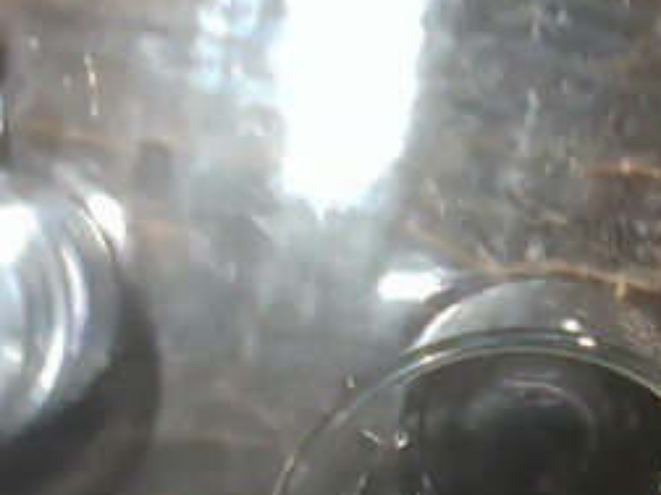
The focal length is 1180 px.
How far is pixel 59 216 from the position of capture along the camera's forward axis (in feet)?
1.047

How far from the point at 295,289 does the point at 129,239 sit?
0.044m

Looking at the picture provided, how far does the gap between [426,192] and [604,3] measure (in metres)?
0.070

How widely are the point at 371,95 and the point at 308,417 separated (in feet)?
0.283

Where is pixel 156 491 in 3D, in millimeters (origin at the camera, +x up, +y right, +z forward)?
(-63, -44, 321)

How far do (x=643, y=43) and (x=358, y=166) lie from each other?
0.273ft

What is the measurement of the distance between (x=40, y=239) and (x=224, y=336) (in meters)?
0.051

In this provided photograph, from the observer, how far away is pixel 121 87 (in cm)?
32.0

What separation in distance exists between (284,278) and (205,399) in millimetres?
37

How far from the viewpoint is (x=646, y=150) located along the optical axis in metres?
0.310

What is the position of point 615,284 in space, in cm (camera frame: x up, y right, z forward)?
(-1.0, 7.5, 31.1)

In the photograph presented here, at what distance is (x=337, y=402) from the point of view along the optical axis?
0.317 m

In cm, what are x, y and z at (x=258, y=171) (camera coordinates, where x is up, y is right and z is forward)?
(2.0, -1.8, 31.7)

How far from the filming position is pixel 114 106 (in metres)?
0.320

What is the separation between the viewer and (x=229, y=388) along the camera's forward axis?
319mm

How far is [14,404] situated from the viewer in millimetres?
316

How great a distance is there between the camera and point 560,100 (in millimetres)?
311

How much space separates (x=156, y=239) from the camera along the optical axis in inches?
12.58
